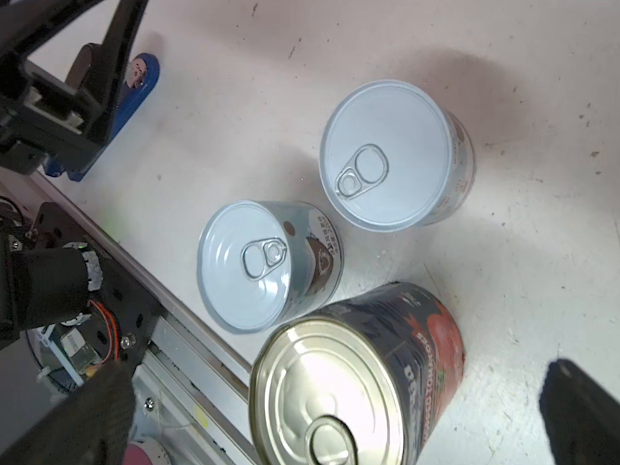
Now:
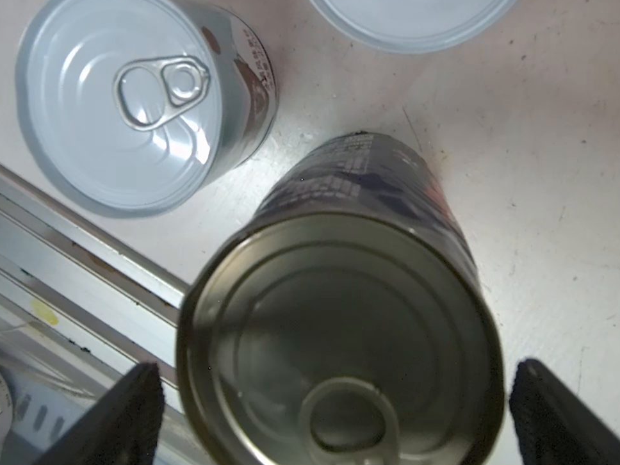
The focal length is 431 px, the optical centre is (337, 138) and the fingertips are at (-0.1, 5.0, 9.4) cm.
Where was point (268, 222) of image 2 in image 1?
[291, 323]
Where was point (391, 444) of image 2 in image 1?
out of view
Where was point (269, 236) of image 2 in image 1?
[291, 331]
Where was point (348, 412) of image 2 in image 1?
[330, 442]
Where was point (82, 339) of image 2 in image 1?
[221, 440]
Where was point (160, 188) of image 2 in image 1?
[261, 316]
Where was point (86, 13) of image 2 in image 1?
[230, 218]
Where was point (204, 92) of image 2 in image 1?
[283, 257]
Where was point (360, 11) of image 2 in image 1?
[361, 209]
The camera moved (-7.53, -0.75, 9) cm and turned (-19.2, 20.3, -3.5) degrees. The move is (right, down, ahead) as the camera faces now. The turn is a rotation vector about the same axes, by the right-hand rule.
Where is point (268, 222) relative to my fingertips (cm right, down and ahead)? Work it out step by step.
Same point in image 1: (291, 323)
Lens distortion: small
With the camera's turn undone = (291, 323) rotated by (19.2, -20.3, 3.5) degrees = (126, 170)
Parallax in x = 126 - 268 = -142 px
Pixels from centre = 126 - 337 = -211 px
Depth = (focal length · move right - pixels from centre · move ahead) / parallax = (431 · (-7.53) - (-211) · 9) / (-142) = (-3245.43 - (-1899)) / (-142) = -1346.43 / (-142) = 9.5 cm
Right of the camera ≈ -1.5 cm
Down from the camera ≈ 1.7 cm
From the fingertips = (right, down, depth) - fingertips = (-1.5, 1.7, 9.5) - (-0.1, 5.0, 9.4) = (-1.4, -3.3, 0.1) cm
Between the fingers? no
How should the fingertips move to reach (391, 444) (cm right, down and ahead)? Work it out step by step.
Same point in image 1: out of view, so can't triangulate
Depth by eye ≈ 9.6 cm
Right of the camera ≈ 1.2 cm
Down from the camera ≈ 6.4 cm
From the fingertips = (right, down, depth) - fingertips = (1.2, 6.4, 9.6) - (-0.1, 5.0, 9.4) = (1.3, 1.4, 0.2) cm
Between the fingers? maybe
